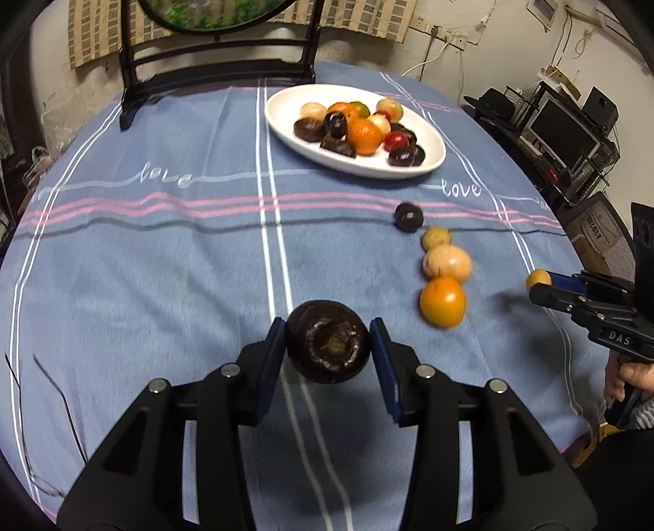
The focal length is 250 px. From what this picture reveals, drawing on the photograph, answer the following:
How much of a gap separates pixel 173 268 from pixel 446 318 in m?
0.216

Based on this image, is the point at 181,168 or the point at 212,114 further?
the point at 212,114

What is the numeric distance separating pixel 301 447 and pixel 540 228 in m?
0.434

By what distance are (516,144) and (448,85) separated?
19.34 inches

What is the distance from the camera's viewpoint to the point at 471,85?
3.191 feet

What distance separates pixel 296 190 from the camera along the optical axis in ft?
0.804

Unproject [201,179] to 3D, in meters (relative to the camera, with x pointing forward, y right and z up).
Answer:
(0.232, -0.132, 0.085)

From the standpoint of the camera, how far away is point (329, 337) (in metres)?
0.111

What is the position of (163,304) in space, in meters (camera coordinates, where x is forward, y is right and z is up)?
(0.153, -0.119, -0.033)

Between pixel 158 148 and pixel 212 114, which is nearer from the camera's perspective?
pixel 158 148

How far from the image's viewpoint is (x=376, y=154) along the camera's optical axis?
11.83 inches

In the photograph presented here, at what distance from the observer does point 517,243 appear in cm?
26.7

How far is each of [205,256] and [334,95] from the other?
346 mm

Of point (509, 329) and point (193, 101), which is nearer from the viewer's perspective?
point (509, 329)

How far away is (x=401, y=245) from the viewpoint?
232 millimetres

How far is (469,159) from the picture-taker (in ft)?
1.158

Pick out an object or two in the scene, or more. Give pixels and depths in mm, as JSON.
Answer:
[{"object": "dark brown round fruit", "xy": [328, 341], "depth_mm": 110}]

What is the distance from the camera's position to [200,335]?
0.492 feet
